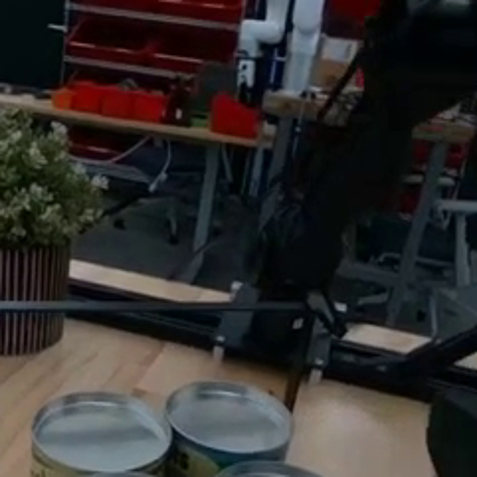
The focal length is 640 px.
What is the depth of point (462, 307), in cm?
283.9
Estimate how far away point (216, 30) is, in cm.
369.9
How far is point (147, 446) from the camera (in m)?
0.306
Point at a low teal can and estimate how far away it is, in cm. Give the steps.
Location: (230, 424)
Opposite edges: (173, 441), (289, 441)
Size in pixels = 289 - 173 = 116 px
Actual size ≈ 6.0 cm
Distance = focal length × actual size / size in pixels = 640 × 6.0 / 116 = 33.1 cm
